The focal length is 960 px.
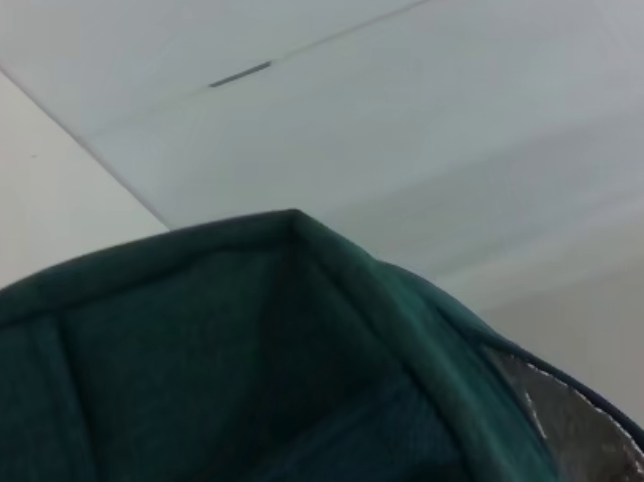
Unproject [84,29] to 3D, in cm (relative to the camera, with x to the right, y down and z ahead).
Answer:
(-13.6, -12.2, 55.0)

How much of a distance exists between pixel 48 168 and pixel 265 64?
161mm

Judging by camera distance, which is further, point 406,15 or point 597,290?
point 597,290

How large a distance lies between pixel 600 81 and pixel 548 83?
0.058 m

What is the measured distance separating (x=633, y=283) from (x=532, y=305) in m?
0.158

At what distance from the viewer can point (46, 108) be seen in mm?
617

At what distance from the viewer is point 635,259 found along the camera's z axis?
5.076 feet

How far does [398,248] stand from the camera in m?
1.123

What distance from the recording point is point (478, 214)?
108.8cm

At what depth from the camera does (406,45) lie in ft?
2.226

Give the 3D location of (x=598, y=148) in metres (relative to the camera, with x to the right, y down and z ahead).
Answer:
(0.280, -0.094, 1.000)

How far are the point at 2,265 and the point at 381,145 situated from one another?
0.424 m

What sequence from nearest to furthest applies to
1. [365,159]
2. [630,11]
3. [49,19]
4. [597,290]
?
[49,19] < [630,11] < [365,159] < [597,290]

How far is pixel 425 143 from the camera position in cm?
85.5

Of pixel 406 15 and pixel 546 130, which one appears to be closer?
pixel 406 15

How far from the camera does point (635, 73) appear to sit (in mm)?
850

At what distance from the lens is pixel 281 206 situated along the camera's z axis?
0.898 metres

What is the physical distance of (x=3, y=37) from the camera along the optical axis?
0.536 meters

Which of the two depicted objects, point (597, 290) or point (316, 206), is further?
point (597, 290)

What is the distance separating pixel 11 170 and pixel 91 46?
3.59 inches

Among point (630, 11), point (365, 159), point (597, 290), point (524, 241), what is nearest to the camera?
point (630, 11)

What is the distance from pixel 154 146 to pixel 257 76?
0.342ft

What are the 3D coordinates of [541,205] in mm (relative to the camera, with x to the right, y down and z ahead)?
(252, -41, 1127)
